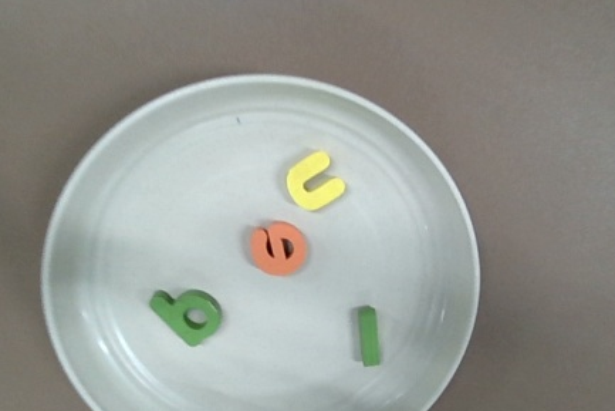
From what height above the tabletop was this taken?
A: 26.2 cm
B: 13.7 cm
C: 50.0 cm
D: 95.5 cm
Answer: A
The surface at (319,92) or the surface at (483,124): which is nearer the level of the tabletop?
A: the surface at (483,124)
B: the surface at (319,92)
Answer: A
